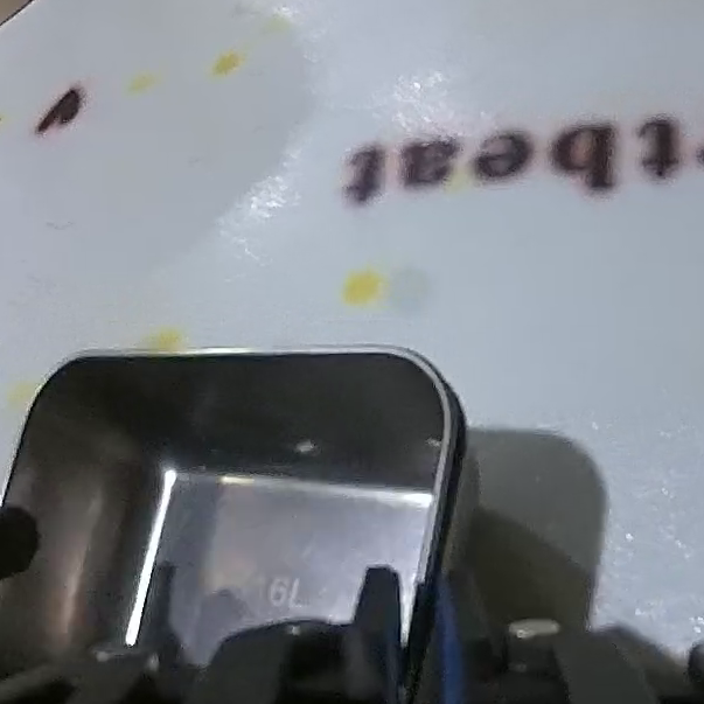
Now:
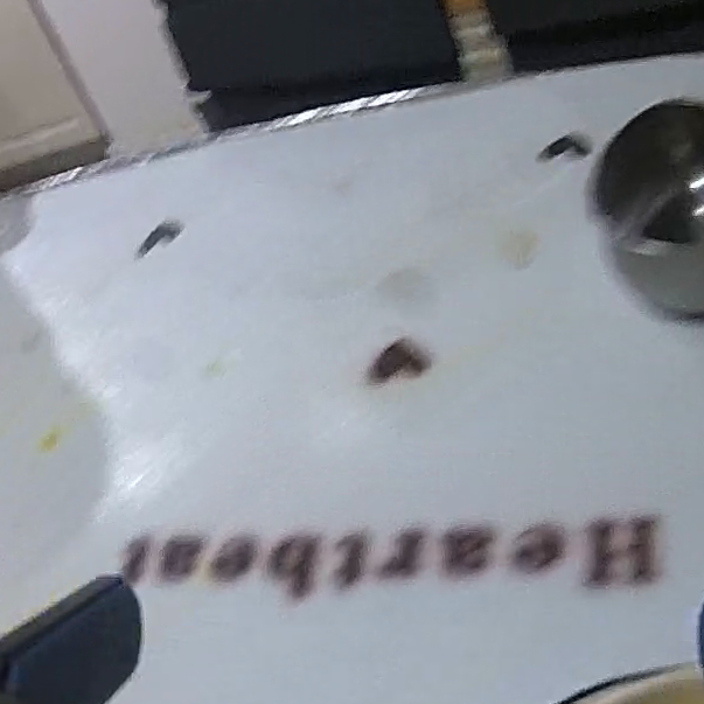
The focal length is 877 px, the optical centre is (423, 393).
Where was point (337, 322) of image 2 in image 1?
out of view
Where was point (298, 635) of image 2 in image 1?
[612, 234]
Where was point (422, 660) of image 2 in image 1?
out of view
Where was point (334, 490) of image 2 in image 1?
[617, 76]
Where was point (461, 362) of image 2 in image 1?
out of view
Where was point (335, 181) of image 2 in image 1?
out of view
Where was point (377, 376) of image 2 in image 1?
out of view
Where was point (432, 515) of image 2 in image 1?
out of view
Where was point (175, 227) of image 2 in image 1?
out of view
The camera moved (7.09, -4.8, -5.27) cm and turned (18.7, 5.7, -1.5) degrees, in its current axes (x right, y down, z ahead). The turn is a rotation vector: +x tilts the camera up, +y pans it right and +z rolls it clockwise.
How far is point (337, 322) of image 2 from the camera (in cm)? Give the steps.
Match in image 1: out of view, so can't triangulate
Estimated depth ≈ 40.2 cm
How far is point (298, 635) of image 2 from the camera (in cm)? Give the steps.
Match in image 1: (612, 234)
Lens distortion: too large to triangulate
Estimated depth ≈ 29.6 cm
